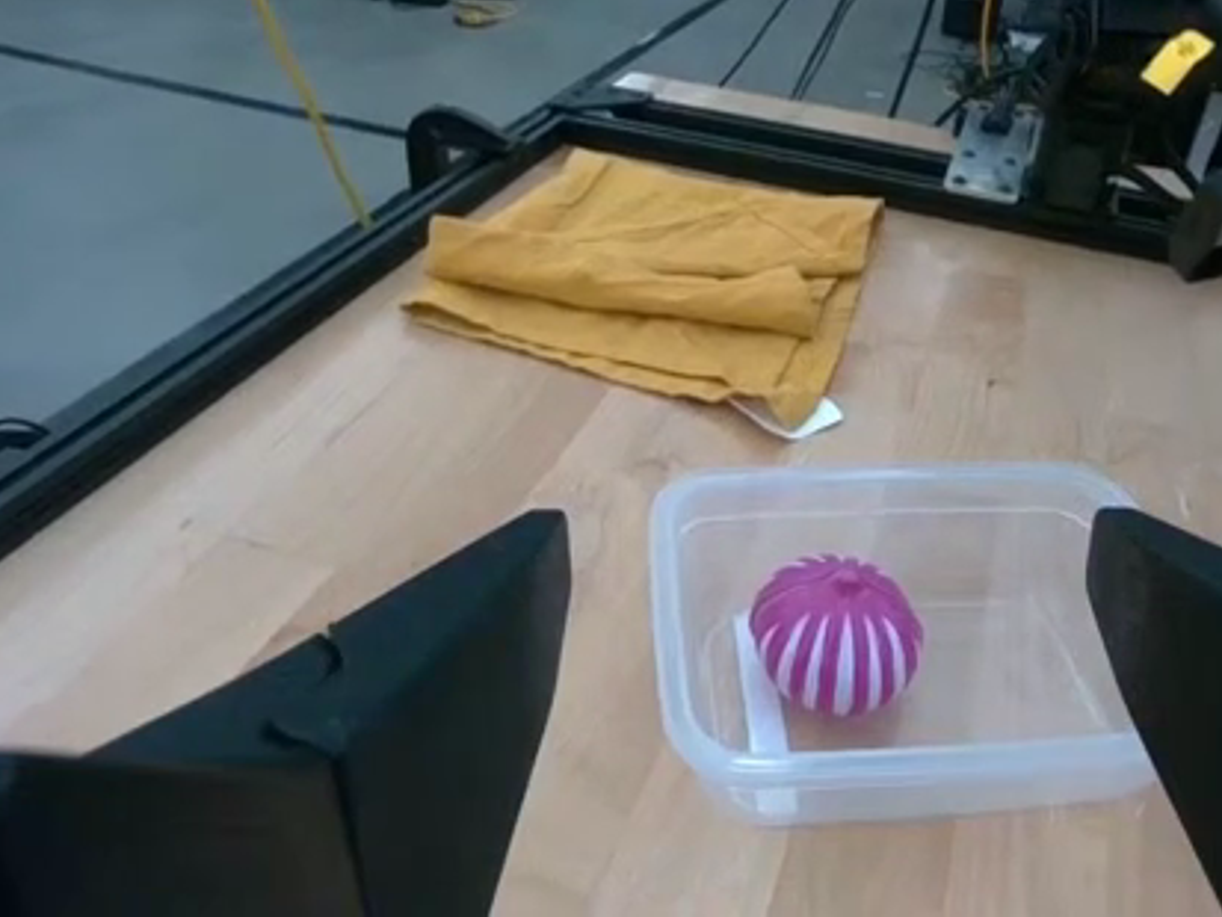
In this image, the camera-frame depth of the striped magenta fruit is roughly 30.4cm.
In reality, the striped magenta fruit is 5.0cm wide.
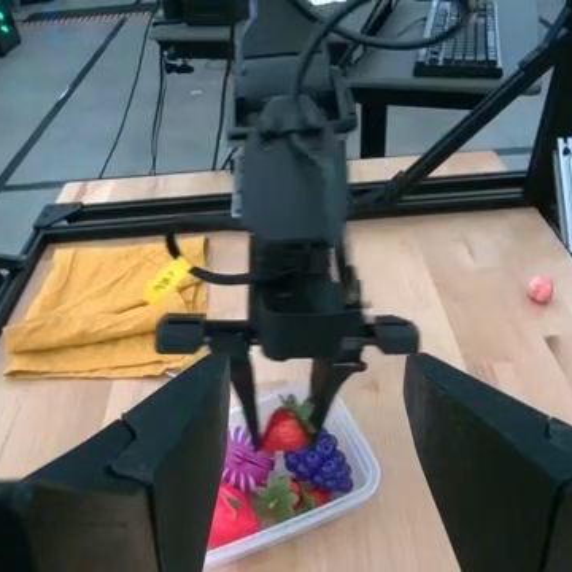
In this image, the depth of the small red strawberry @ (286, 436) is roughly 38.2cm.
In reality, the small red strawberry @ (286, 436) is 3.0cm wide.
